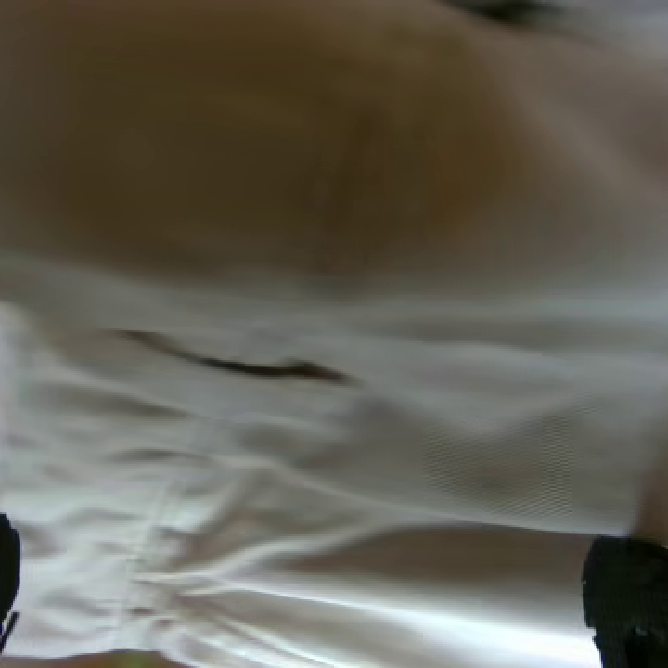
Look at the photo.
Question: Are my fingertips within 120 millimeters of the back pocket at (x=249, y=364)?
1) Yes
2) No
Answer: 1

